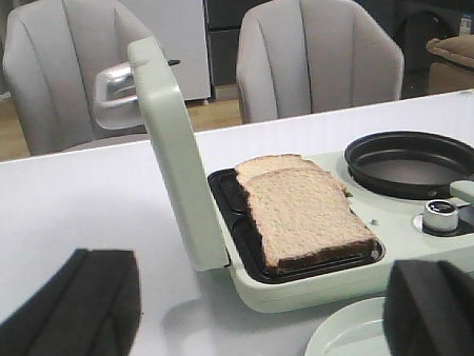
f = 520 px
1. If the lid seen at 160,98 were shoved to the left across the picture, would it head toward the edge or the middle?
The edge
2. Does moving the lid seen at 160,98 to the image centre require decreasing its x-coordinate?
No
